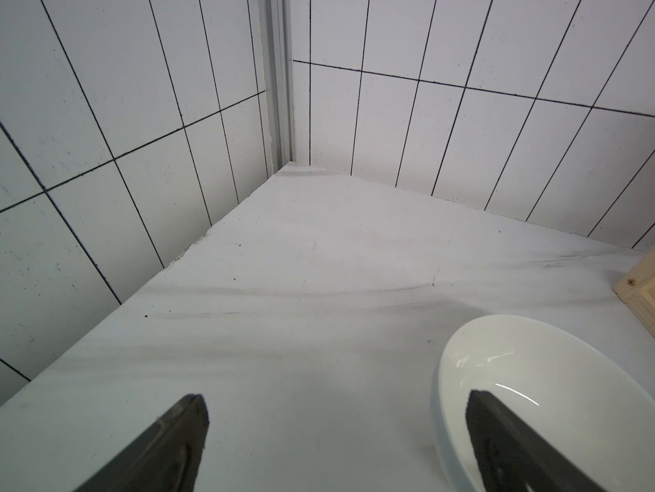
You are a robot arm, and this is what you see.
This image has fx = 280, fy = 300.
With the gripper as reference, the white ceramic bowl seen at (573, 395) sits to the right.
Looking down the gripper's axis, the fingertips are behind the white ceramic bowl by 0.047 meters.
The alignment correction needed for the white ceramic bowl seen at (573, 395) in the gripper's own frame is 0.147 meters right and 0.061 meters down.
